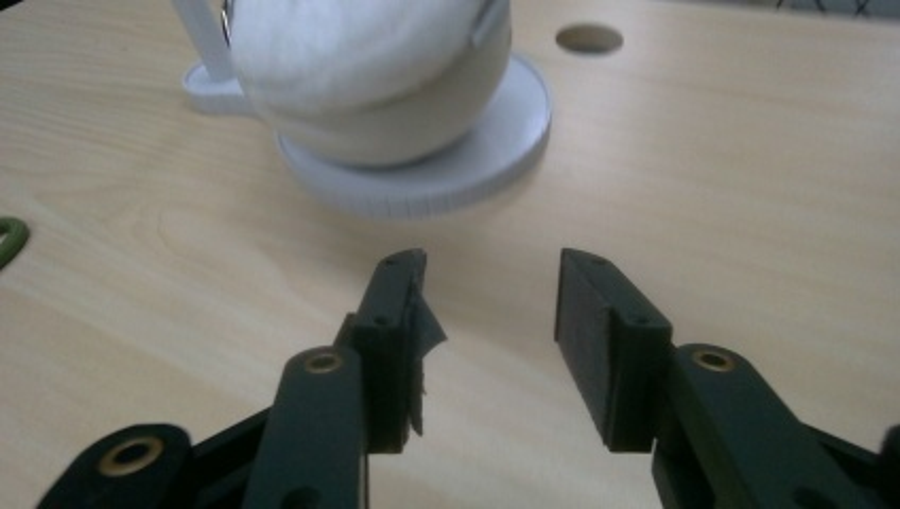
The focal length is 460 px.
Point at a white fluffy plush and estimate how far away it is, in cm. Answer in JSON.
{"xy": [330, 56], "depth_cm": 16.2}
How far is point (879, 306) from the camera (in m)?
0.188
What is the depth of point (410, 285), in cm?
9.0
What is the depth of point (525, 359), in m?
0.186
